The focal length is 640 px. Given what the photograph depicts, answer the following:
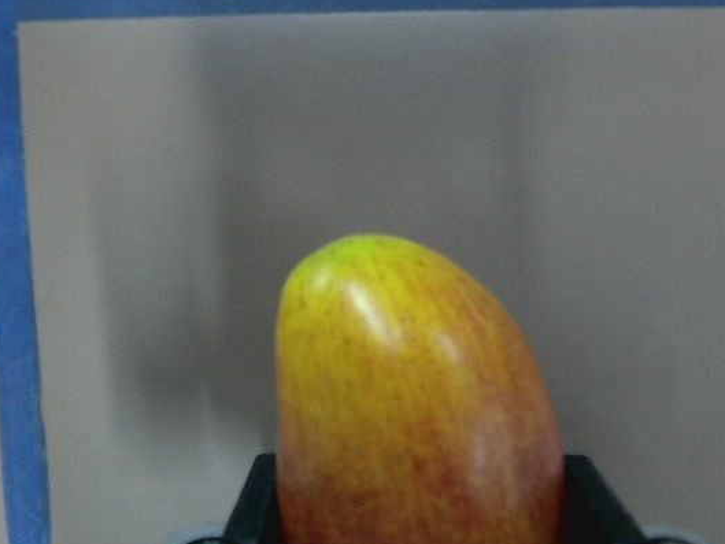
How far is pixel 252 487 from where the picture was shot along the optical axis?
0.429ft

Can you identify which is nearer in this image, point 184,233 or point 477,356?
point 477,356

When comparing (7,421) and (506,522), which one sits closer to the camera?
(506,522)

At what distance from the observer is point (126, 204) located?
165 mm

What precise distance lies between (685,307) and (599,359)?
0.03m

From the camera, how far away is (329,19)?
0.16 metres

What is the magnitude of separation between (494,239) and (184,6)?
0.10 meters

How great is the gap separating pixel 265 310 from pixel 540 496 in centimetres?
8.2

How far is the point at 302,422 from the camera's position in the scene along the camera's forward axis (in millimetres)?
129

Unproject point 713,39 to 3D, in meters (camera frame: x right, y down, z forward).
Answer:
(0.088, -0.059, 0.161)

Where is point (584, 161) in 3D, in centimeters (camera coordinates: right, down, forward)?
(5.7, -2.8, 16.5)

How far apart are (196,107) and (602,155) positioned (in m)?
0.10

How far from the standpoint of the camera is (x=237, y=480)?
175mm

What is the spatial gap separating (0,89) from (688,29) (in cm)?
17.3

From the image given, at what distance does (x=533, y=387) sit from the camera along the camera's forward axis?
0.13 m

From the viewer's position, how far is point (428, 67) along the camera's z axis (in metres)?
0.16

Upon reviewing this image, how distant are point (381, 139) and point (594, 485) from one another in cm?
9.4

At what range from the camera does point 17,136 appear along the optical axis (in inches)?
6.40

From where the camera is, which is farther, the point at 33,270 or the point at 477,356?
the point at 33,270

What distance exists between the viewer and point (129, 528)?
0.580ft

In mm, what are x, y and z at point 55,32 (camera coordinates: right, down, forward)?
(-76, -59, 159)
